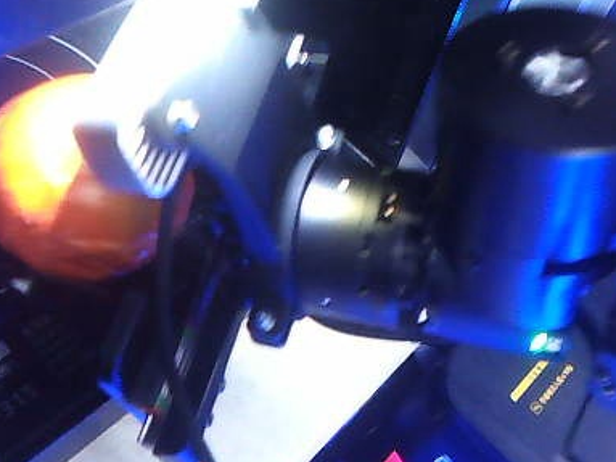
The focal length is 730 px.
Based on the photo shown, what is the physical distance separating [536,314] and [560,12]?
89 millimetres

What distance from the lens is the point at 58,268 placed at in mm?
260

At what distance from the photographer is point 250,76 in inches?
8.17

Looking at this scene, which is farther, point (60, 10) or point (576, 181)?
point (576, 181)

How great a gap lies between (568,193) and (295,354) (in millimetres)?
216

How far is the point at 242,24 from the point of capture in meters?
0.204

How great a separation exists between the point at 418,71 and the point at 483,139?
12.8 cm

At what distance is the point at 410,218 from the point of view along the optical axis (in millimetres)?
239

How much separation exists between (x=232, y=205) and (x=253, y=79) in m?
0.039

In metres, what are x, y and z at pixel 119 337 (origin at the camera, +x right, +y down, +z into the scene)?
(-0.057, 0.032, 0.229)

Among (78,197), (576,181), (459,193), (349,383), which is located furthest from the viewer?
(349,383)

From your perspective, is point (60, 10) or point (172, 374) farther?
point (172, 374)

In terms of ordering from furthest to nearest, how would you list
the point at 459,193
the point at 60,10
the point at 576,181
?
1. the point at 459,193
2. the point at 576,181
3. the point at 60,10

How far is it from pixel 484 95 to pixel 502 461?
492 mm

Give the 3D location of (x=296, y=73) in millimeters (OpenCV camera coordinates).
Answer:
(-4, -51, 233)

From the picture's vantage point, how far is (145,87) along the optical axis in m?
0.182

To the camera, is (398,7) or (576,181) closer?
(576,181)

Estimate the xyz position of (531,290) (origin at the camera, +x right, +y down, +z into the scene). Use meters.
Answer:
(0.064, 0.017, 0.207)

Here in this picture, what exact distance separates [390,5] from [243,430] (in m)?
0.203

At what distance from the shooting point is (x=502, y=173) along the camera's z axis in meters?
0.183

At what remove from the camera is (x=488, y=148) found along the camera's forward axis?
0.599 ft

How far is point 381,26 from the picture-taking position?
0.299 metres

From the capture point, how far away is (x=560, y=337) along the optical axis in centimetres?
22.4
